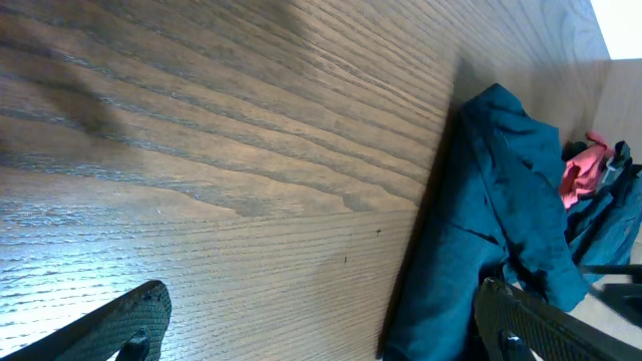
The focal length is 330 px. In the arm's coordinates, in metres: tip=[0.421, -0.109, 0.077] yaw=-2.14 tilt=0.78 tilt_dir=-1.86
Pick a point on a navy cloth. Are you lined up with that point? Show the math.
Navy cloth: at (498, 221)
Going straight down, the gripper lands at: (198, 217)
Offset right in the picture ≈ 0.248 m
Offset up in the picture ≈ -0.053 m
Picture right, in the arm's axes = (cos(yaw), sin(yaw)) = (cos(-2.14), sin(-2.14)) = (-0.539, -0.842)
Picture up, in the arm's axes = (-sin(yaw), cos(yaw)) = (0.842, -0.539)
Move = offset right · picture right + offset up · picture up = 0.248 · (-0.539, -0.842) + (-0.053) · (0.842, -0.539) = (-0.178, -0.180) m
New position = tip + move = (0.421, -0.109) + (-0.178, -0.180) = (0.243, -0.289) m
Distance to move = √((-0.178)² + (-0.180)²) = 0.253 m
Lined up (within 0.02 m)? 0.253 ≥ 0.02, so no
